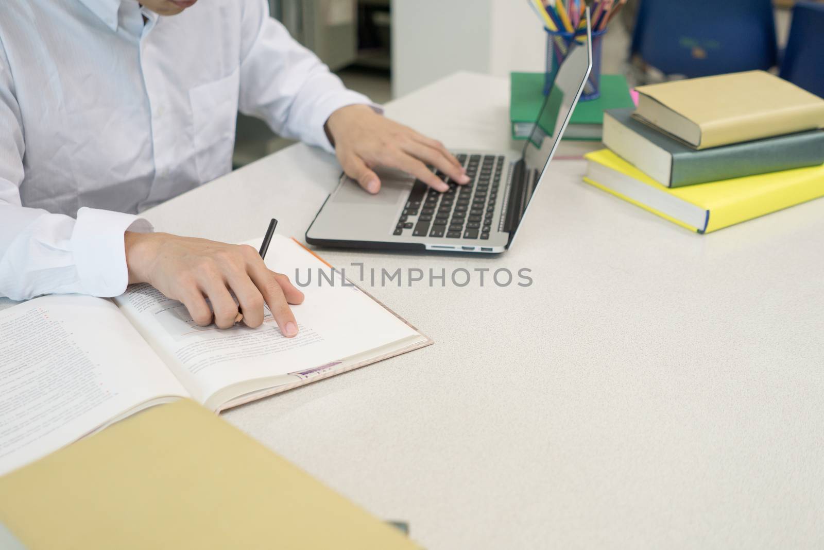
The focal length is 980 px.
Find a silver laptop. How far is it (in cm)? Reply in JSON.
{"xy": [459, 204], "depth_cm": 95.2}
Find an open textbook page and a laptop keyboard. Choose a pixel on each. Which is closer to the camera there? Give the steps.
Open textbook page: at (263, 346), depth ≈ 75.6 cm
Laptop keyboard: at (455, 203), depth ≈ 95.6 cm
Depths: 75.6 < 95.6
Answer: open textbook page
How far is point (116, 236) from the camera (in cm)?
81.3
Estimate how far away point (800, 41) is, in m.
1.577
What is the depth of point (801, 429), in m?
0.710
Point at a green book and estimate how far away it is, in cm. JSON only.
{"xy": [582, 114], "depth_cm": 113.2}
